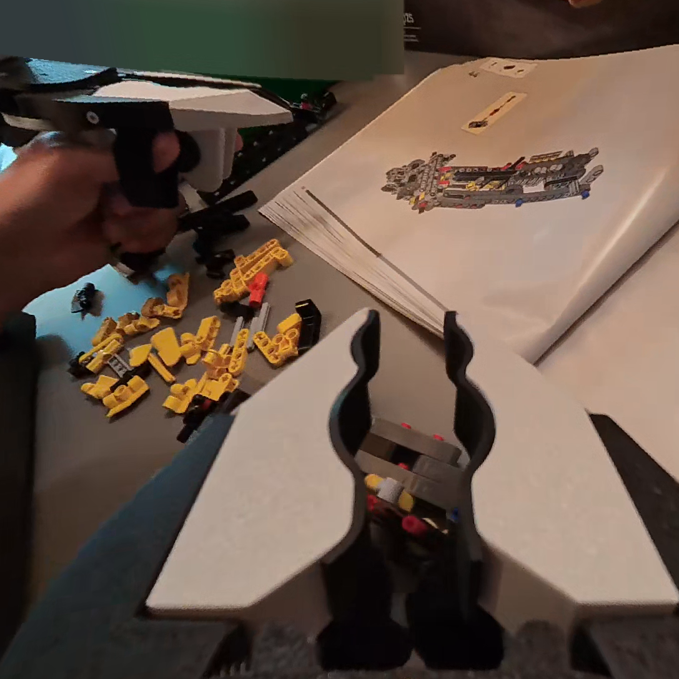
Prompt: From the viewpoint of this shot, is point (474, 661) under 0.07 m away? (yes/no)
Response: No.

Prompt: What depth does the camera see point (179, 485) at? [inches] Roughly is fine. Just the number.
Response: 3

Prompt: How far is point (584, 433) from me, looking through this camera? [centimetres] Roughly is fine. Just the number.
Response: 8

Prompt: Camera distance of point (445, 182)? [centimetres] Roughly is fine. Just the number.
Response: 31

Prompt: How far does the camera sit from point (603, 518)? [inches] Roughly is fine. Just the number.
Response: 3

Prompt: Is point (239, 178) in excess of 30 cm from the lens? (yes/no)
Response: Yes.

